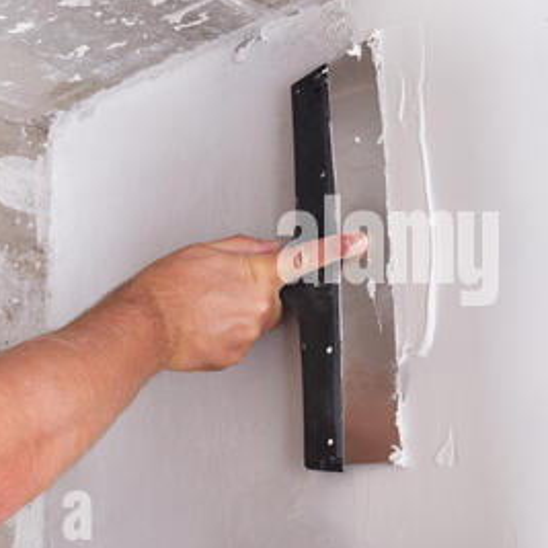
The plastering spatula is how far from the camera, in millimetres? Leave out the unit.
1153
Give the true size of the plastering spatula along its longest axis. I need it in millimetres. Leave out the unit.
333
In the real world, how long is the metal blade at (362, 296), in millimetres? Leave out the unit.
342
